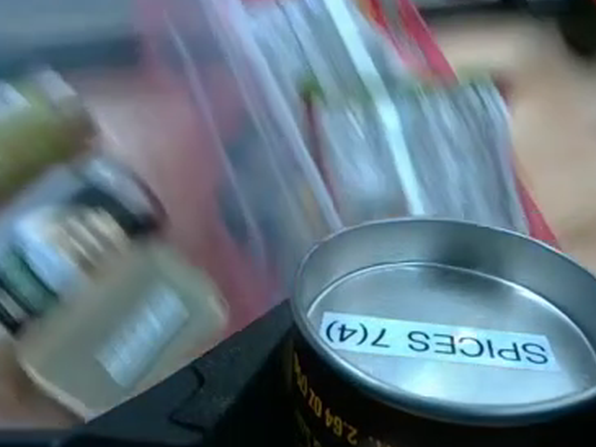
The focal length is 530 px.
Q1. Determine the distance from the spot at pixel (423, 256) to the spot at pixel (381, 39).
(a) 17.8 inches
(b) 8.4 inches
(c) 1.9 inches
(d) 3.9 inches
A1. b

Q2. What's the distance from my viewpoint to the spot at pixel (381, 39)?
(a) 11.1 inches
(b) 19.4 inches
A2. a

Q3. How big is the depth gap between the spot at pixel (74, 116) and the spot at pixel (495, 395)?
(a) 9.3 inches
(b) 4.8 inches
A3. a

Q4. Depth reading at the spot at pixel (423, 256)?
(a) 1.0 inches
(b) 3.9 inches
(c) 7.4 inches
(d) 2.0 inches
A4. b

